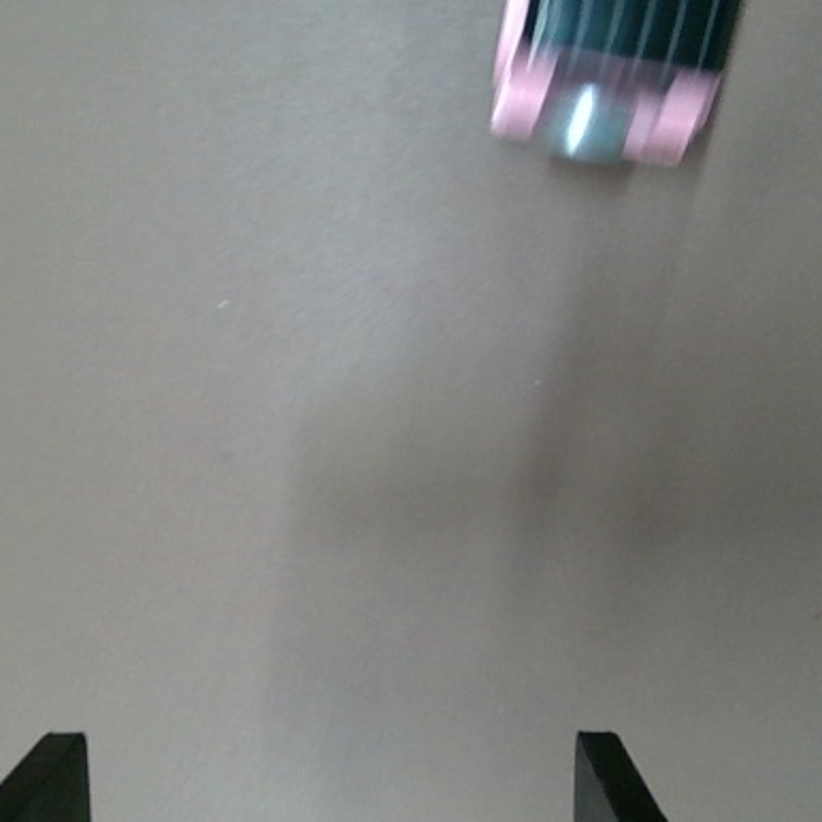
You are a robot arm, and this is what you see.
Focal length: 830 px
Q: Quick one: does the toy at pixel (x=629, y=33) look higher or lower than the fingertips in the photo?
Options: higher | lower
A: higher
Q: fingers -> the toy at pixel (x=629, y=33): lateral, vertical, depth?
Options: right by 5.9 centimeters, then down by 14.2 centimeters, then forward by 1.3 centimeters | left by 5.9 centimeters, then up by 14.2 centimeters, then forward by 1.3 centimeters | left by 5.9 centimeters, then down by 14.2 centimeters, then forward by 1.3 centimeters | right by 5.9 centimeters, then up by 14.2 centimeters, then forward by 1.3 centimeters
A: right by 5.9 centimeters, then up by 14.2 centimeters, then forward by 1.3 centimeters
